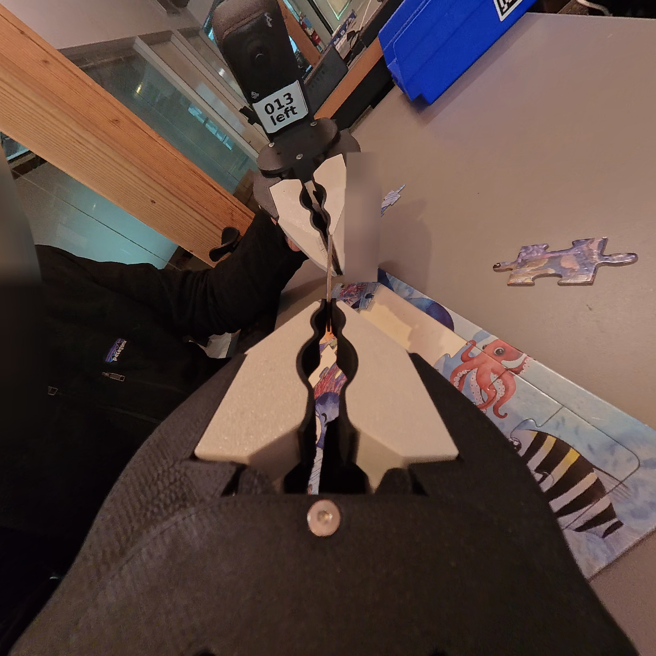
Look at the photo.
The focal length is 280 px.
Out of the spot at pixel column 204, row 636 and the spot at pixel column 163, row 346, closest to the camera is the spot at pixel column 204, row 636.
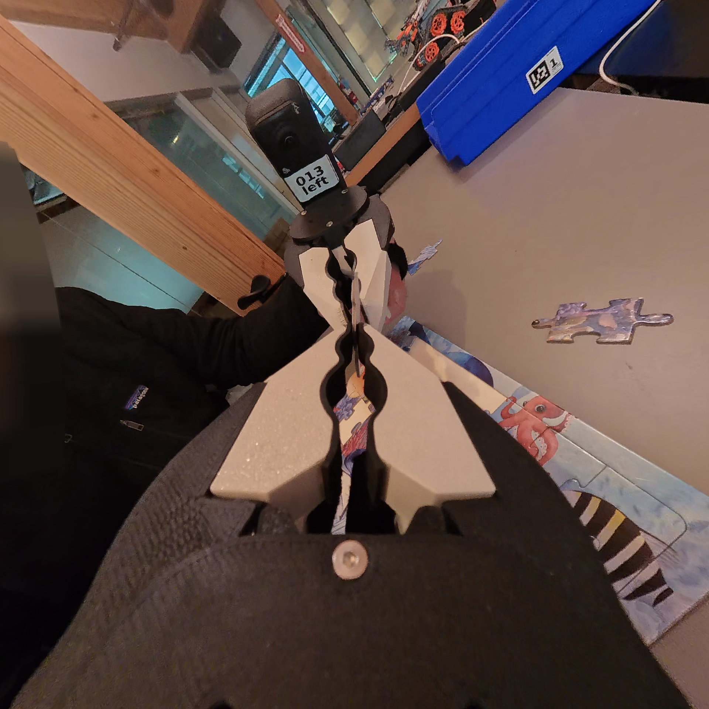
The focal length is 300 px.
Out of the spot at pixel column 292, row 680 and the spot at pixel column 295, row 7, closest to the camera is the spot at pixel column 292, row 680.
